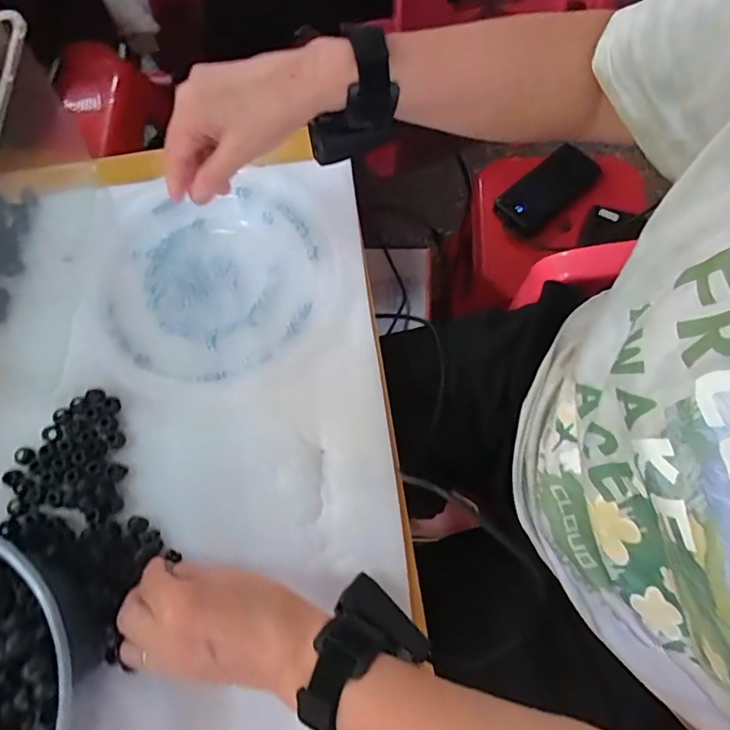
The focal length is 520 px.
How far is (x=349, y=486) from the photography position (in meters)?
0.453

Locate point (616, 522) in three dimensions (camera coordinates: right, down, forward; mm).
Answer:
(178, 112, 369)

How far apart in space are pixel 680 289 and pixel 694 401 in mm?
63

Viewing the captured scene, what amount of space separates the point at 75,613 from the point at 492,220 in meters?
0.700

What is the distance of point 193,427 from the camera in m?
0.466

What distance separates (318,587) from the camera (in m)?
0.428

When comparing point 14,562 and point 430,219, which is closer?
point 14,562

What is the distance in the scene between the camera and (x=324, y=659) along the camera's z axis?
0.330 meters

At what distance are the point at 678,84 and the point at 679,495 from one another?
0.232 metres

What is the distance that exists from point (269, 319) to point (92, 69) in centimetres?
49.0

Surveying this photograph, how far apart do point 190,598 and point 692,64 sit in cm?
44.3

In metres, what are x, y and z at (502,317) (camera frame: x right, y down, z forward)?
(0.151, -0.052, 0.571)

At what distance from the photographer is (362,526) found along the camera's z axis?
17.28 inches

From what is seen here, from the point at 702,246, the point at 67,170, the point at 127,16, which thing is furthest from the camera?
the point at 127,16

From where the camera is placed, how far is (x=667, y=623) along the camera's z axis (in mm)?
355

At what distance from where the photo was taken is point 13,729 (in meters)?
0.322

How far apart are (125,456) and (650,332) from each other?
42.2cm

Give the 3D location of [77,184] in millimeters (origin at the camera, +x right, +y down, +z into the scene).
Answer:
(-310, -194, 561)

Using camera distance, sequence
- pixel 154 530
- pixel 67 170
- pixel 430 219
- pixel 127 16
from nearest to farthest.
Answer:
pixel 154 530, pixel 67 170, pixel 127 16, pixel 430 219

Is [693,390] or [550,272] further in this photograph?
[550,272]

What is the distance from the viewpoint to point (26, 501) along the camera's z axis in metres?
0.451

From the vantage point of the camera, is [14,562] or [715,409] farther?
[14,562]

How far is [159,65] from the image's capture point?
1090mm
